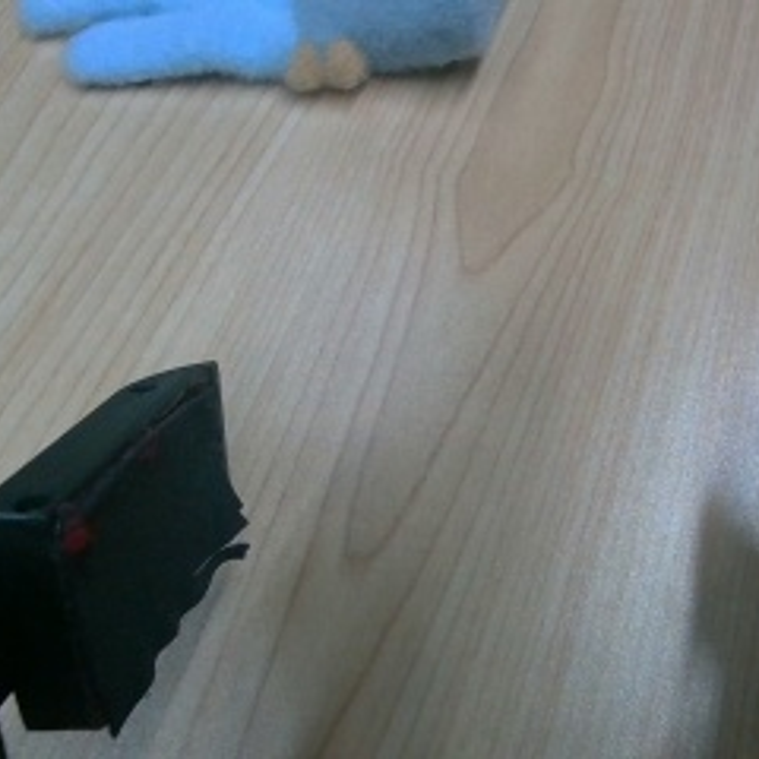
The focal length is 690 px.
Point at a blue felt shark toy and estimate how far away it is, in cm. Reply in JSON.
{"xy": [305, 42], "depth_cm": 15.5}
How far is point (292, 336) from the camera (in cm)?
13.0
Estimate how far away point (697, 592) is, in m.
0.103
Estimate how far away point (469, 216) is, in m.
0.141
